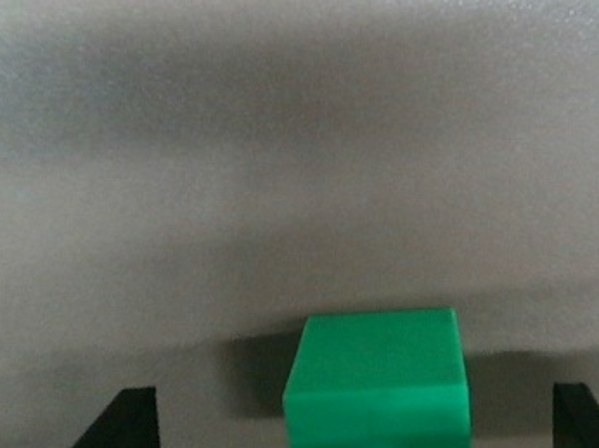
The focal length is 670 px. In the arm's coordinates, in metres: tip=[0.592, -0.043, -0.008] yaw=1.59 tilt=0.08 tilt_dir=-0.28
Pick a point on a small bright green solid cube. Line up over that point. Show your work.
Small bright green solid cube: pixel (380, 391)
Spot straight below the gripper: (356, 396)
Offset right in the image ≈ 0.007 m
Offset up in the image ≈ 0.023 m
Image right, in the arm's axes = (cos(yaw), sin(yaw)) = (cos(1.59), sin(1.59)) = (-0.019, 1.000)
Image up, in the arm's axes = (-sin(yaw), cos(yaw)) = (-1.000, -0.019)
Move = offset right × image right + offset up × image up = 0.007 × (-0.019, 1.000) + 0.023 × (-1.000, -0.019) = (-0.023, 0.007) m
New position = tip + move = (0.592, -0.043) + (-0.023, 0.007) = (0.569, -0.036) m
Length of the move = √((-0.023)² + 0.007²) = 0.024 m
Lined up to begin with (within 0.02 m)? 0.024 ≥ 0.02, so no
